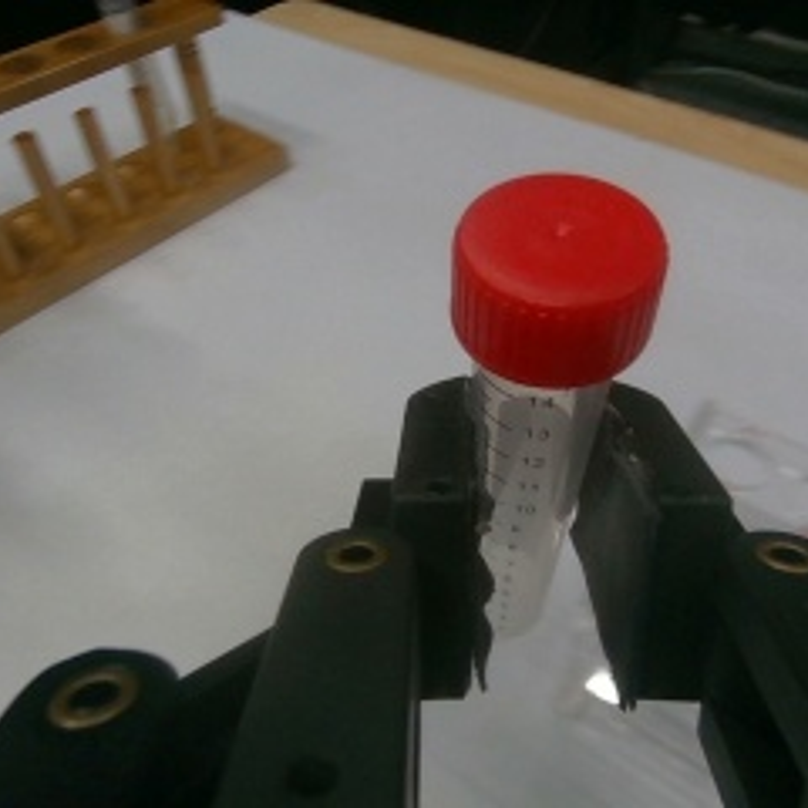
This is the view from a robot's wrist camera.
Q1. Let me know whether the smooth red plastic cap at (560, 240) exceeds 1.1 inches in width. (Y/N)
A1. N

